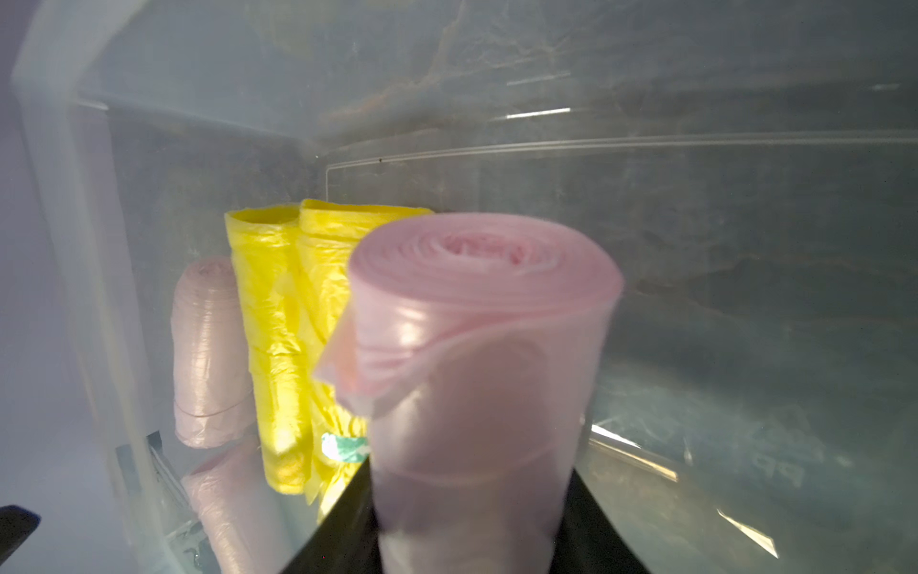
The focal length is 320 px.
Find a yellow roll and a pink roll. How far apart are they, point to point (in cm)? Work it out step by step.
Yellow roll: pixel (263, 232), depth ≈ 13.1 cm
Pink roll: pixel (215, 401), depth ≈ 23.3 cm
Difference in the image plane ≈ 13.9 cm
Depth difference = 23.3 - 13.1 = 10.2 cm
Distance = √(difference in the image plane² + depth difference²) = √(13.9² + 10.2²) = 17.2 cm
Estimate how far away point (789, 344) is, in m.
0.085
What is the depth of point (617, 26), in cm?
9.3
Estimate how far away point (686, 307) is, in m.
0.096
